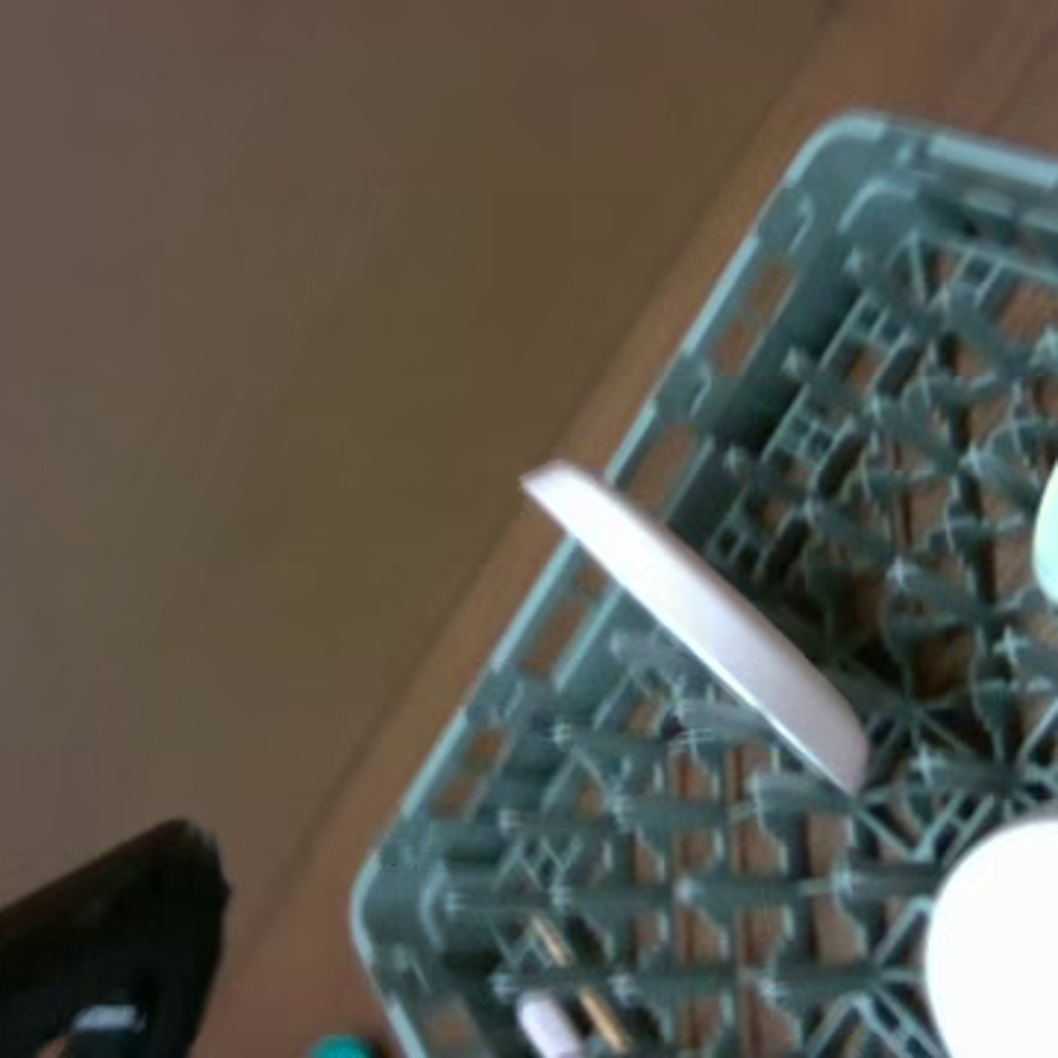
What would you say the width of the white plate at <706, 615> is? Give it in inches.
0.9 inches.
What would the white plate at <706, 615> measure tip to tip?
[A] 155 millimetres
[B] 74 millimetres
A
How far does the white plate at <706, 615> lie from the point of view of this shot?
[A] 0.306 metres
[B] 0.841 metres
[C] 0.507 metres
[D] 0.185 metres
A
